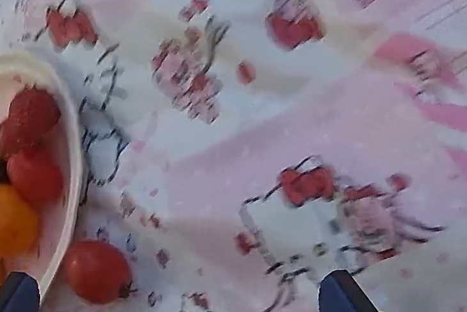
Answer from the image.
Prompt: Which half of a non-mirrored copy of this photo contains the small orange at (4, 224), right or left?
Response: left

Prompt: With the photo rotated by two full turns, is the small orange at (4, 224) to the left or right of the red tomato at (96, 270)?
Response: left

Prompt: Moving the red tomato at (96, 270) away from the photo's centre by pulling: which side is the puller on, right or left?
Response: left

